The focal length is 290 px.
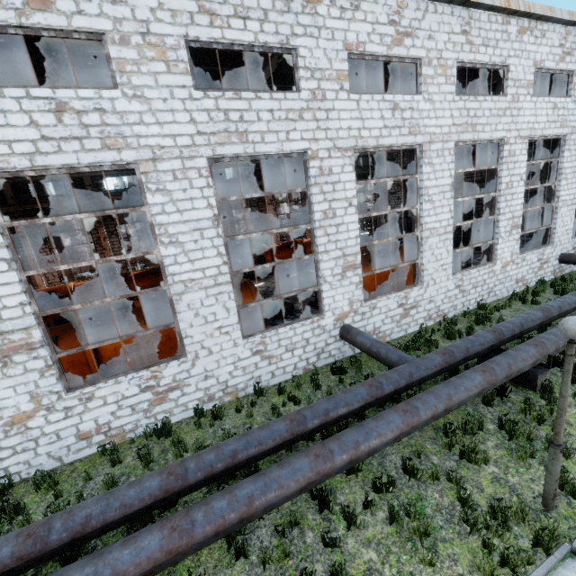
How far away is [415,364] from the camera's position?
23.7 ft

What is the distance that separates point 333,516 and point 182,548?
2.64 m

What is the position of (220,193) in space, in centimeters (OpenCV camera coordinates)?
(-567, -792, 2402)

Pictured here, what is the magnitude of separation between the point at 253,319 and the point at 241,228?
204 ft

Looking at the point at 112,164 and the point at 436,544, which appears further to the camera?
the point at 112,164

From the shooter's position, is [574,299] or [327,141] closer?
[327,141]

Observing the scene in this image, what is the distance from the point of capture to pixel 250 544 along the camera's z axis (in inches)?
196

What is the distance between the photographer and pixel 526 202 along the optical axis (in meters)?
19.8

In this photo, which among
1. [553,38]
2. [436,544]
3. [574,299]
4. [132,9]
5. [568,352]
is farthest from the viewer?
[553,38]

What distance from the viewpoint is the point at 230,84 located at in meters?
13.0

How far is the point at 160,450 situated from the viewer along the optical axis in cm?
732

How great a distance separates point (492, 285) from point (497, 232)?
7.84 feet

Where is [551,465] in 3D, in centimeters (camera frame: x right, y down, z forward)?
(425, 287, 464)

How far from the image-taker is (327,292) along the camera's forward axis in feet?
31.3

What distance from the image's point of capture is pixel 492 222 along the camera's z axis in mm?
12648

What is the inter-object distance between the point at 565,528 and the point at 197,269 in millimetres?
8681

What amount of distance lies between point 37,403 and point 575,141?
22799mm

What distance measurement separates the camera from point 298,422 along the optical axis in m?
5.90

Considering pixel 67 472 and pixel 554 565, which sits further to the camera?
pixel 67 472

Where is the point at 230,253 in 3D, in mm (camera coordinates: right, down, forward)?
(-5069, -3074, 25547)

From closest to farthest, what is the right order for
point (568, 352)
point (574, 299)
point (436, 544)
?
point (568, 352) → point (436, 544) → point (574, 299)

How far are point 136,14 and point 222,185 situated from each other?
18146 mm

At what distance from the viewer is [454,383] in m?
6.31
